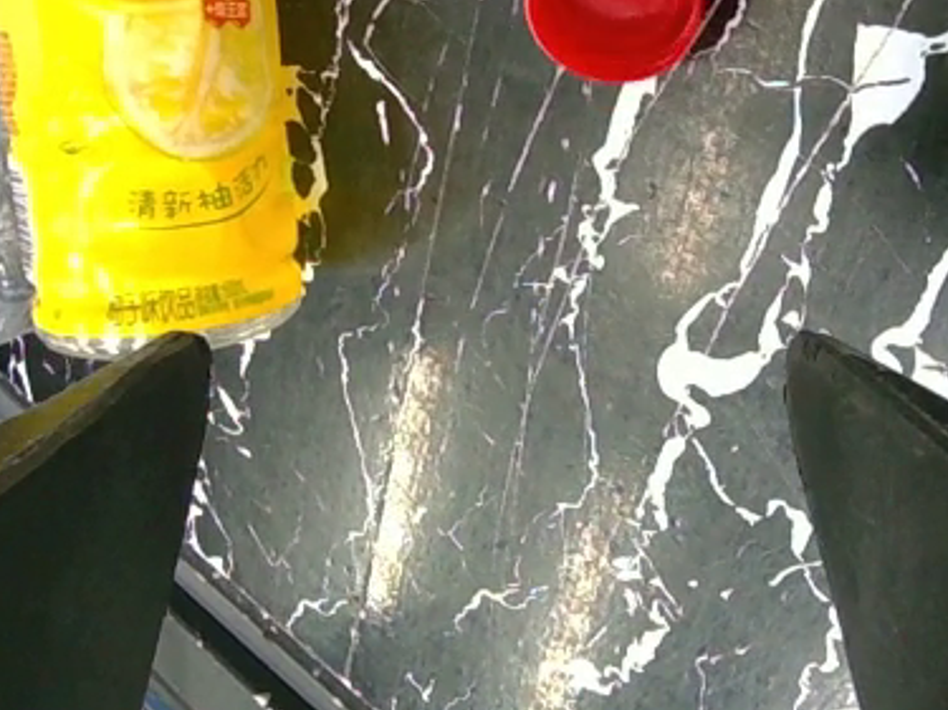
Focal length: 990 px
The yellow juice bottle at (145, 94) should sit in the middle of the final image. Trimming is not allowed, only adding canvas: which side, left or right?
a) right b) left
b)
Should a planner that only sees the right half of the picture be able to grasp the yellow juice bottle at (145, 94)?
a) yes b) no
b)
